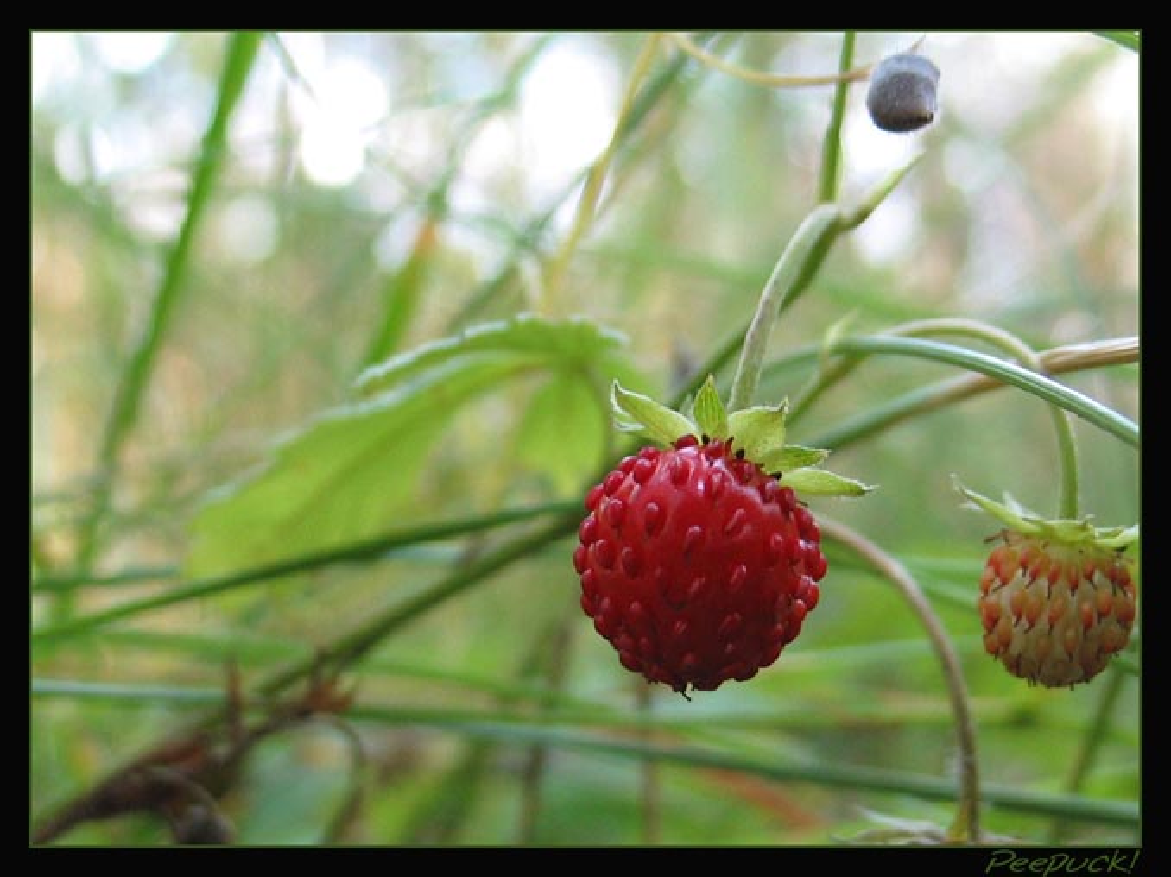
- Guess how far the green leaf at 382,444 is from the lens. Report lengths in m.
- I'd estimate 0.124 m.
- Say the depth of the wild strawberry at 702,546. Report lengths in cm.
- It's roughly 8.5 cm from the lens.
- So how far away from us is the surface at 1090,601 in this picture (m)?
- Maybe 0.090 m.
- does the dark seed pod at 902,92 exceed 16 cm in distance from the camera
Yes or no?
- No
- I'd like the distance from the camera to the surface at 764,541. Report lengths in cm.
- Roughly 8.6 cm from the viewpoint.
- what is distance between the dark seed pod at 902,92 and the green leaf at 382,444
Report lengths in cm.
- The distance is about 5.0 cm.
